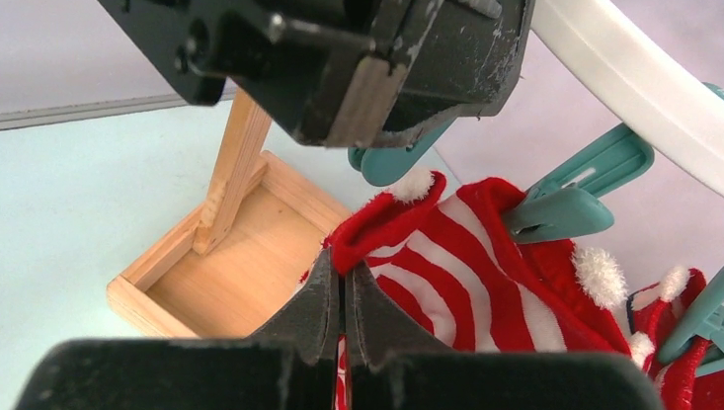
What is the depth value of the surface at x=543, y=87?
approx. 56.5cm

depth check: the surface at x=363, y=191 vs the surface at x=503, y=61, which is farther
the surface at x=363, y=191

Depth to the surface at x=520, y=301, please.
approx. 15.5cm

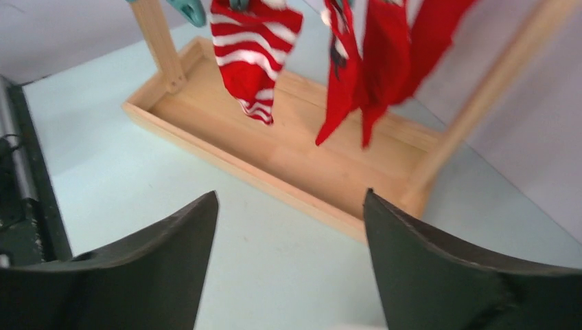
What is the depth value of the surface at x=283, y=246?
approx. 48.4cm

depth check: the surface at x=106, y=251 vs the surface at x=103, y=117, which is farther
the surface at x=103, y=117

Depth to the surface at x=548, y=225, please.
approx. 50.0cm

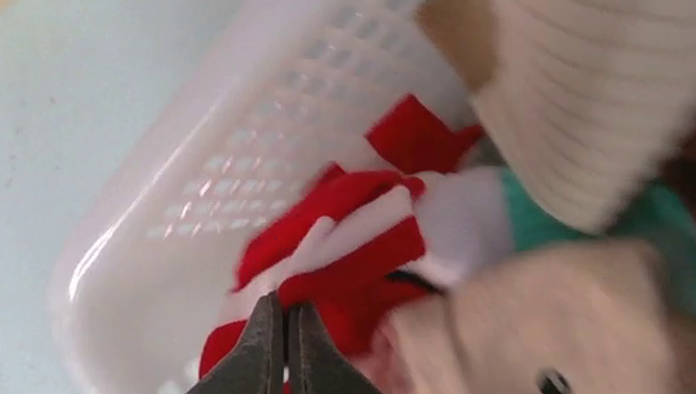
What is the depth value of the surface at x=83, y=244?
approx. 17.3cm

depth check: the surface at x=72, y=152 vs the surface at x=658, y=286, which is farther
the surface at x=72, y=152

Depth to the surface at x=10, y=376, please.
approx. 34.4cm

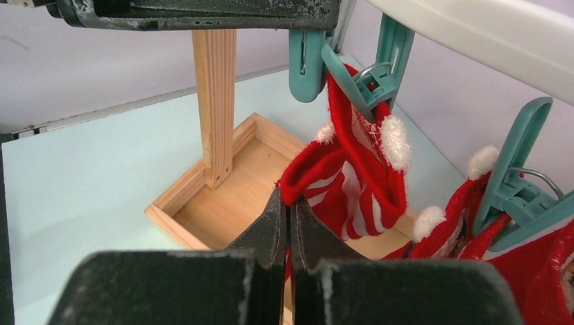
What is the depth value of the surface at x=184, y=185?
approx. 42.4cm

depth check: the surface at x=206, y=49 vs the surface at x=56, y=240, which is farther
the surface at x=56, y=240

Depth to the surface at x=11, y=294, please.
approx. 37.2cm

